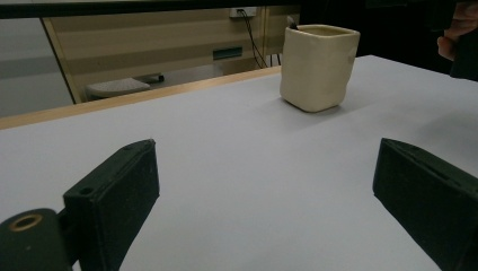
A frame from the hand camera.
- the cup grip opening: 10 centimetres.
- depth reading for the cup: 30 centimetres.
